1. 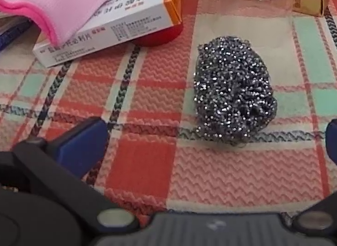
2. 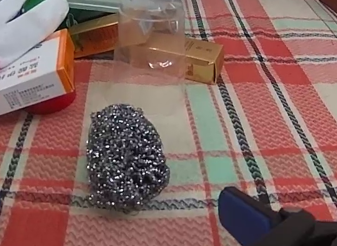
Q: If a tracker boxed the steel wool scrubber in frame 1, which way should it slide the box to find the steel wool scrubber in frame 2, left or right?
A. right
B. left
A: B
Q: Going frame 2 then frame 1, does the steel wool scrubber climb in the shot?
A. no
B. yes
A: B
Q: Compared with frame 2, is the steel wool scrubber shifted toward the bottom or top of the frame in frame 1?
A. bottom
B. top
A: B
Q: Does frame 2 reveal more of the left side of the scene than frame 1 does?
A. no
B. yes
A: A
